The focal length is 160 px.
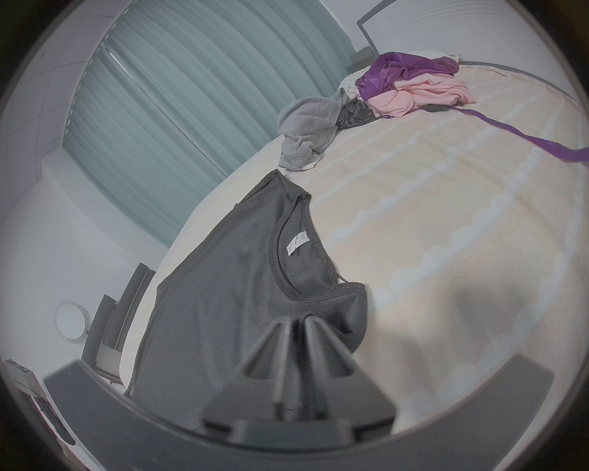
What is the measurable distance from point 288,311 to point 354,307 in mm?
63

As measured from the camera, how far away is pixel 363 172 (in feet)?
0.663

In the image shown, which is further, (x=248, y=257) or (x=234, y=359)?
(x=248, y=257)

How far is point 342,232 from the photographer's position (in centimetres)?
16.3

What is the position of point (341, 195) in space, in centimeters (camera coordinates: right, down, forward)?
(6.2, -5.2, 20.0)

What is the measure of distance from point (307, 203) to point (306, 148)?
0.434 ft

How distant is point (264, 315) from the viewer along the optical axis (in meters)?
0.148

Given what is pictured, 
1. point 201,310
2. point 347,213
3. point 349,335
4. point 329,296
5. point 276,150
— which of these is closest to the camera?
point 349,335

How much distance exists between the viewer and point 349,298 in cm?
10.3

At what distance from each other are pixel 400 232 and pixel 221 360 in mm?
223

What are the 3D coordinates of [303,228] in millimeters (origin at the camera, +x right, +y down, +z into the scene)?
(12, -8, 195)

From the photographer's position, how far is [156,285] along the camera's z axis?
22.42 inches

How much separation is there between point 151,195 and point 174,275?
6.184 feet

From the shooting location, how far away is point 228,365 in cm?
12.9

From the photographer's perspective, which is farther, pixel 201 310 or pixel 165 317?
pixel 165 317

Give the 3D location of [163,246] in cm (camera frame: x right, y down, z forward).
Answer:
(-203.9, 16.0, 203.8)

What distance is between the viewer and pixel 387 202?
5.90 inches

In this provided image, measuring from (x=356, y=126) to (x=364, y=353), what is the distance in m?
0.432

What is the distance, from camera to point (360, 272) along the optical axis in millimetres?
126

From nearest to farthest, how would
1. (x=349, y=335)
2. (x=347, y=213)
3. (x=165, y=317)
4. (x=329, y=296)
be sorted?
(x=349, y=335), (x=329, y=296), (x=347, y=213), (x=165, y=317)

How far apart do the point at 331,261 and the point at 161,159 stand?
2.017 m

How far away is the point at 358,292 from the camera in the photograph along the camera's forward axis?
0.102m

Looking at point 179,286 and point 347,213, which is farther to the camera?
point 179,286
